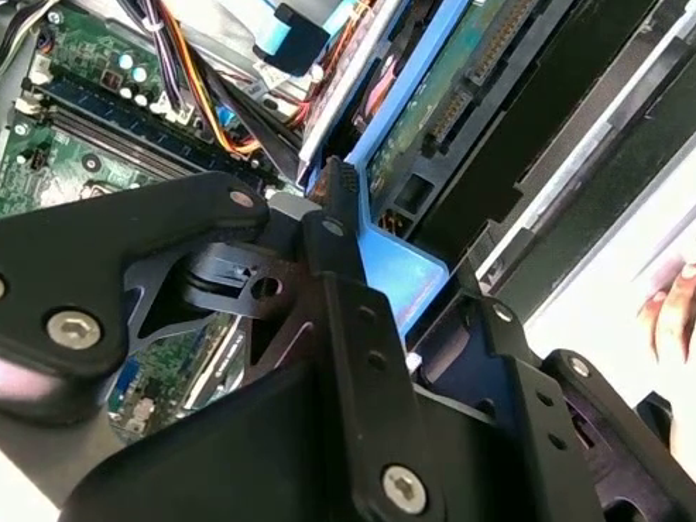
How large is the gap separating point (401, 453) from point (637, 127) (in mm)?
155

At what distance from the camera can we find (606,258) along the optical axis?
1.346ft

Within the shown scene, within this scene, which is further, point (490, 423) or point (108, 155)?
point (108, 155)

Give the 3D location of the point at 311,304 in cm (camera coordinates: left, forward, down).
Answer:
(0.6, 9.4, 0.7)

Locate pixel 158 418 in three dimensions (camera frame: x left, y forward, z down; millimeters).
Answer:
(143, 420, 119)

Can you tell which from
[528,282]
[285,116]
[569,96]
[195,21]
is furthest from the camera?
[195,21]

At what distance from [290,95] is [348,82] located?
9.6cm

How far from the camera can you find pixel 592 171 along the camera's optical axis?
18.8 cm

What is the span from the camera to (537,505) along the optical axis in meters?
0.072

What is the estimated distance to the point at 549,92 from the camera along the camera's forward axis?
0.133m

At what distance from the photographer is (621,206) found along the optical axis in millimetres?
192

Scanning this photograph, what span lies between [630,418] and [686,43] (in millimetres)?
125

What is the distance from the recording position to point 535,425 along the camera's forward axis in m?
0.086

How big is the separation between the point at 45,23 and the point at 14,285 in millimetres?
296

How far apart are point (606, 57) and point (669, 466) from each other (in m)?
0.089

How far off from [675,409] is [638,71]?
0.389m

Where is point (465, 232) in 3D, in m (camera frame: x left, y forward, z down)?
(-0.031, 0.147, -0.008)

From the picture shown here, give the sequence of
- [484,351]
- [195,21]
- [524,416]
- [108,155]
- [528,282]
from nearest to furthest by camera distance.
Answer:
[524,416], [484,351], [528,282], [195,21], [108,155]

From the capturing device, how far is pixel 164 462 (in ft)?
0.198

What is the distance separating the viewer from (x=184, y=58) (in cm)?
26.3

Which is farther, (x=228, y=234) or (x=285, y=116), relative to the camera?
(x=285, y=116)

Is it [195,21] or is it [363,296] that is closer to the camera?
[363,296]

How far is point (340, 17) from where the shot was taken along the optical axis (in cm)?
25.7
